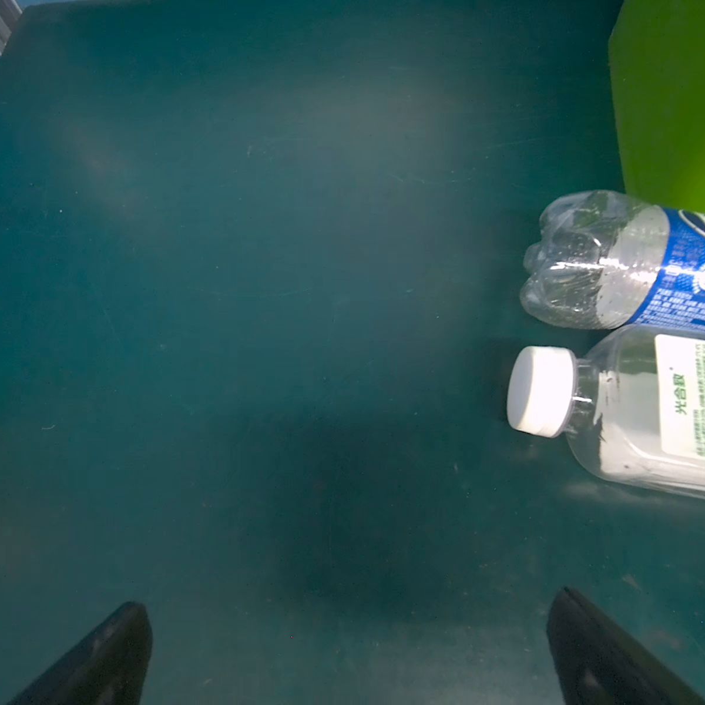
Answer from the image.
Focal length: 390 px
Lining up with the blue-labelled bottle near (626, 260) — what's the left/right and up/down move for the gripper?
right 13.0 cm / up 5.4 cm
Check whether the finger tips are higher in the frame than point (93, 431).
no
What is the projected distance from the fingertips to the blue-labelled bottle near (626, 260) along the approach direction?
roughly 11.7 cm
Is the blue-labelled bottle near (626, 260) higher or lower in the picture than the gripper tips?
higher
